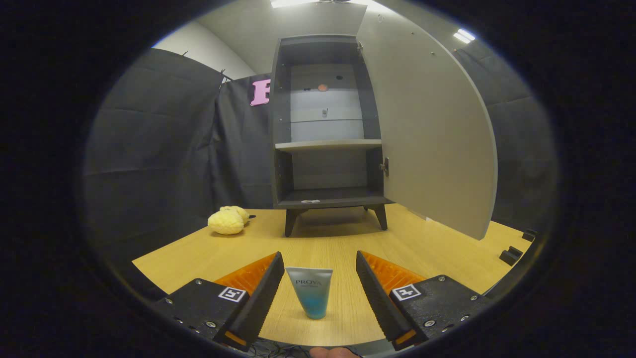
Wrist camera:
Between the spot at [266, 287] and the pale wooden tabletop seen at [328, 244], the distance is 36 cm.
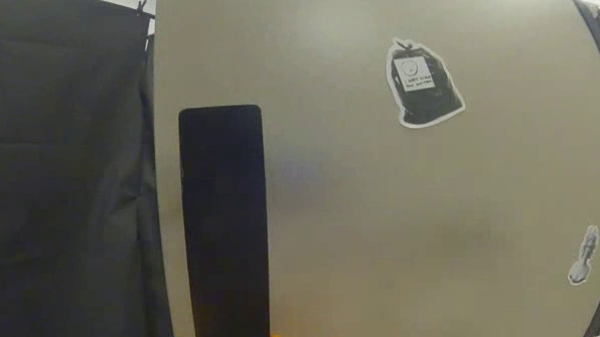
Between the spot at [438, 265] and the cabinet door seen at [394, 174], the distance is 6 cm.
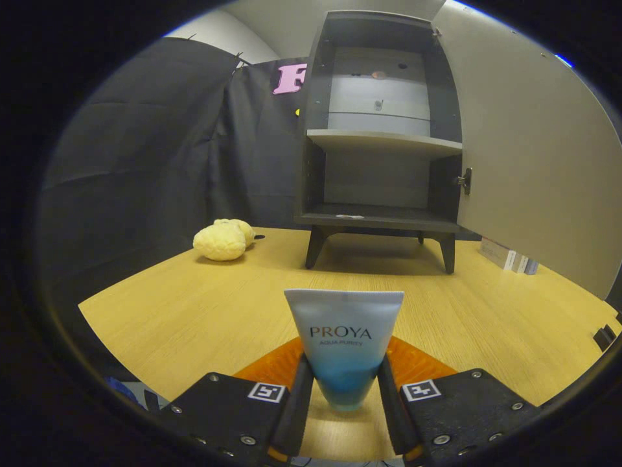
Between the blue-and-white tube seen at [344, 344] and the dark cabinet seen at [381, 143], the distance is 43 cm.
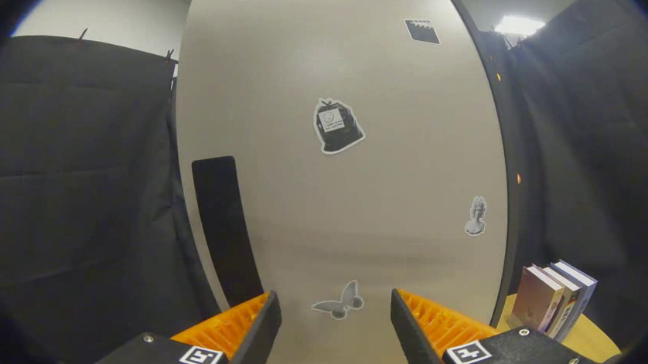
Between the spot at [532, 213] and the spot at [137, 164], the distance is 171 cm.
